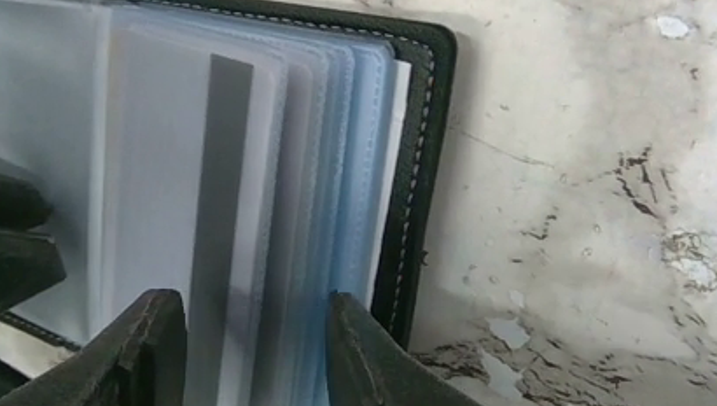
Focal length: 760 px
[INFO] point 203,121 to point 334,139 dist (centimetres): 2.8
[INFO] depth reading for point 334,139 (centimetres): 15.1
[INFO] point 693,319 depth estimate (centimetres): 14.9
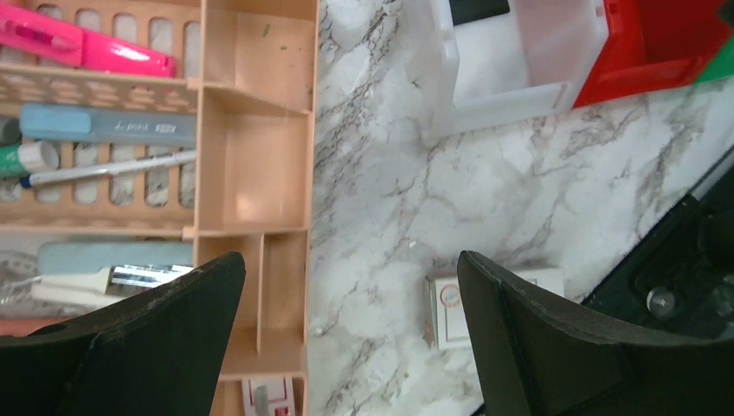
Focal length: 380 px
[INFO] point 22,239 to point 44,77 dist (centimetres): 13.2
[INFO] depth reading for point 197,55 (centimetres): 27.9
[INFO] point 22,239 depth estimate (centimetres): 26.3
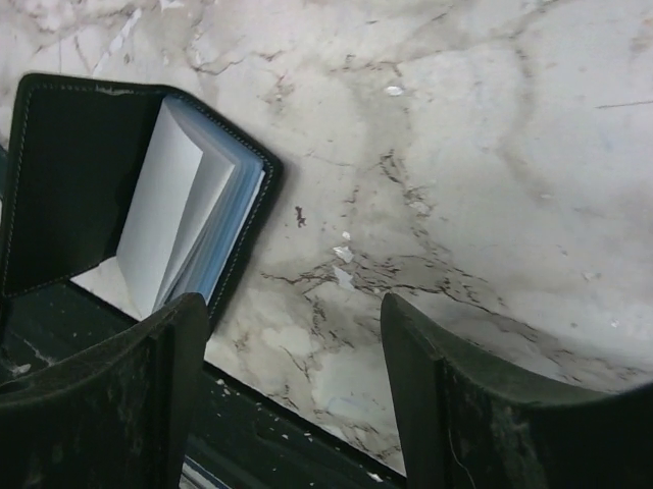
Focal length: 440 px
[INFO] point 422,214 to point 648,211 dist (centimetres): 6.8
[INFO] depth reading for point 587,246 (centimetres): 14.4
[INFO] point 330,134 depth estimate (centimetres): 18.2
